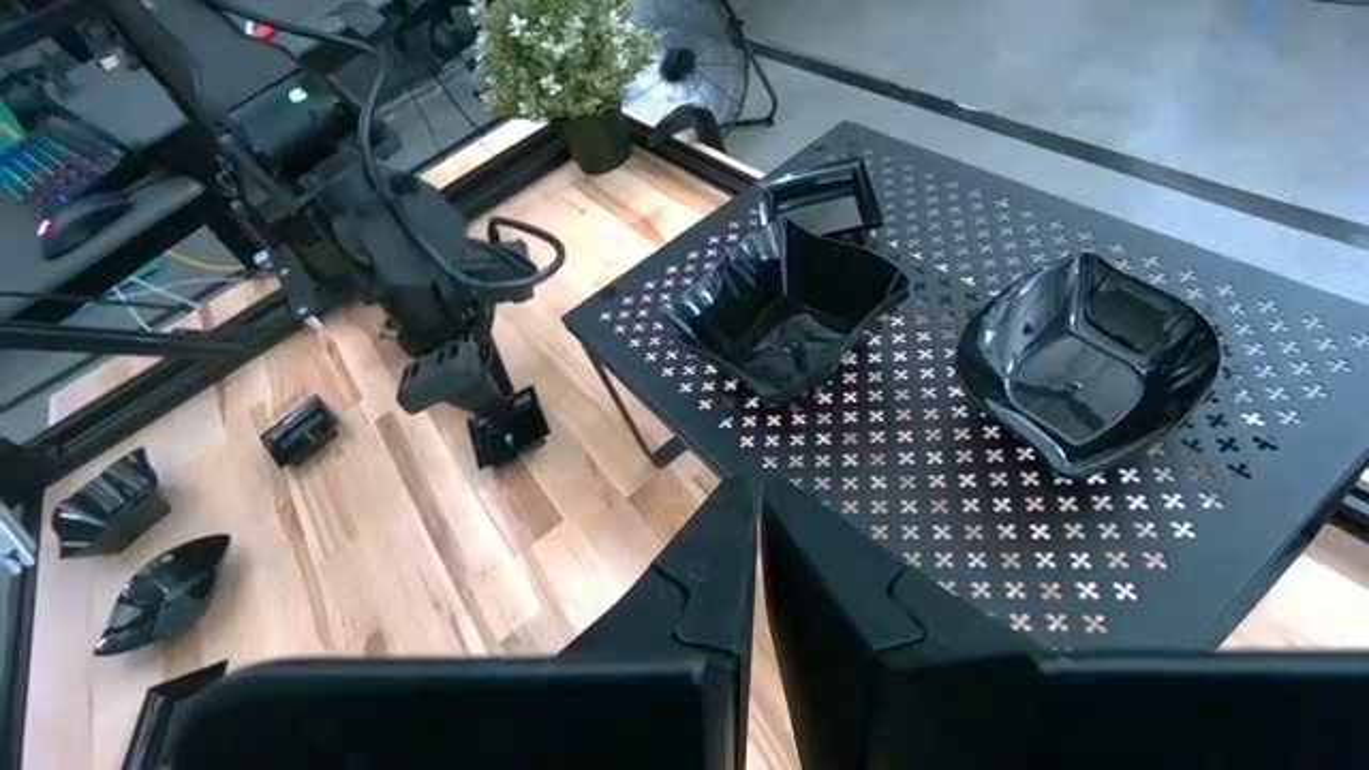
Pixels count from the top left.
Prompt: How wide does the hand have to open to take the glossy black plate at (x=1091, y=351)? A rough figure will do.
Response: 78 mm.

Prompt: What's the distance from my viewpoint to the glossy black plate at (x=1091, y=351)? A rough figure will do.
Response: 276 mm.

